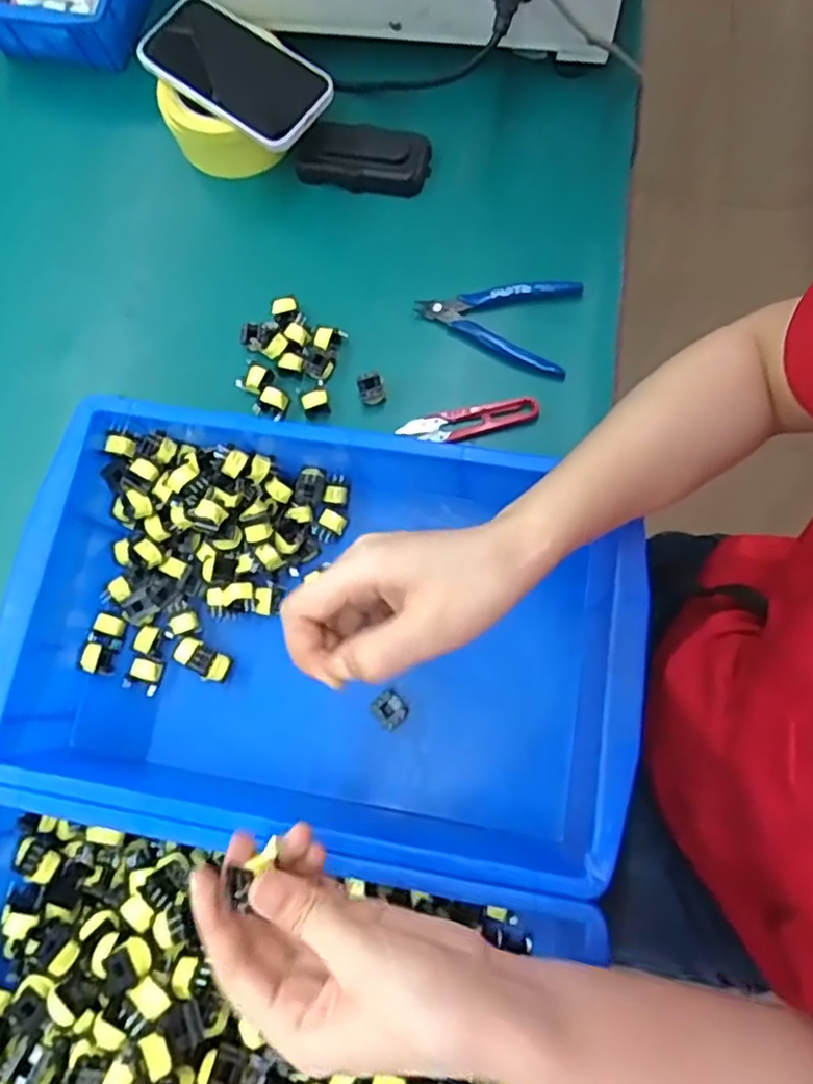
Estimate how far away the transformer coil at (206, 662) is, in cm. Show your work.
Edge pixels: (176, 643), (230, 675)
Real size ≈ 4.2 cm
Size in pixels = √((230 - 176)² + (675 - 643)²) = 63 px
Focal length ≈ 720 px
Depth = focal length · real size / size in pixels = 720 · 4.2 / 63 = 48.0 cm
